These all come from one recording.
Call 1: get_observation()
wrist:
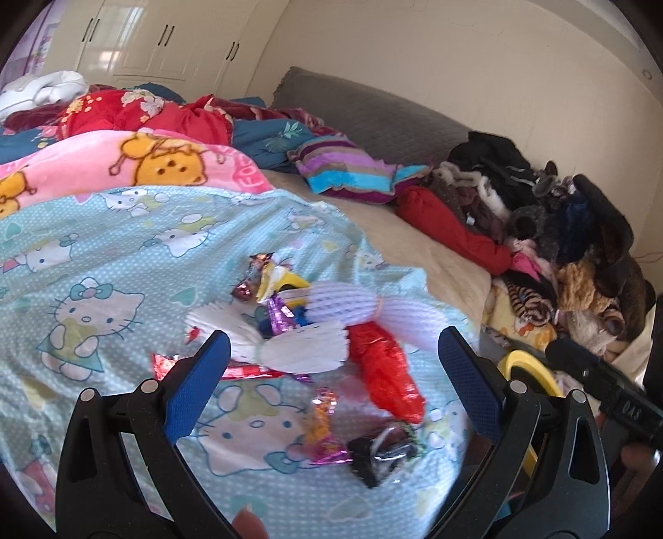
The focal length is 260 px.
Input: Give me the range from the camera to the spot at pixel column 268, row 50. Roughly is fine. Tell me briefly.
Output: The camera is 7 feet from the spot at pixel column 268, row 50.
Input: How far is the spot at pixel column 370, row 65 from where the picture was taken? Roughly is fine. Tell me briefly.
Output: 5 feet or so.
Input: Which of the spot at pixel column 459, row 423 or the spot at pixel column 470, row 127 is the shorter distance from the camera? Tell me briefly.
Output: The spot at pixel column 459, row 423 is closer.
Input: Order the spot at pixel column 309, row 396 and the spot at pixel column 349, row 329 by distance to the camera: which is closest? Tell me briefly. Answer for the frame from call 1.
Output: The spot at pixel column 309, row 396.
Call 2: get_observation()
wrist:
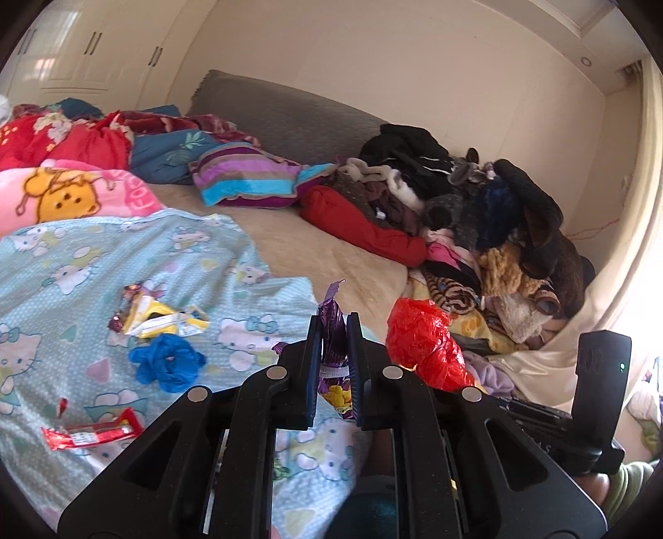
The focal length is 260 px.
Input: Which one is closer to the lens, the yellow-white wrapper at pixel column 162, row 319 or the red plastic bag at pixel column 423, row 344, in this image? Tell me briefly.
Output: The red plastic bag is the nearer one.
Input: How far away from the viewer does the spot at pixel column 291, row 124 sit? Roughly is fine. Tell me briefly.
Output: Approximately 5 feet.
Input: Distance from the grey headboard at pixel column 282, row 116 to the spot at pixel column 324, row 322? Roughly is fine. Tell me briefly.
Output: 6 feet
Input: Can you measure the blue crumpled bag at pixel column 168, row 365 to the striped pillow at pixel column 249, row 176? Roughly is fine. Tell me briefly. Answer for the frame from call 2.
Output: Just about 2 feet.
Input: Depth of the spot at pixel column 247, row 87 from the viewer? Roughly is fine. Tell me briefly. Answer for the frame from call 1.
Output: Approximately 8 feet.
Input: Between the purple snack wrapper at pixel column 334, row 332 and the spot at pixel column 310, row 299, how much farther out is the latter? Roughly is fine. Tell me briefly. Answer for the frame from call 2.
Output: 1 foot behind.
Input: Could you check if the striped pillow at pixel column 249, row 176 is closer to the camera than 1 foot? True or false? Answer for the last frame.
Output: False
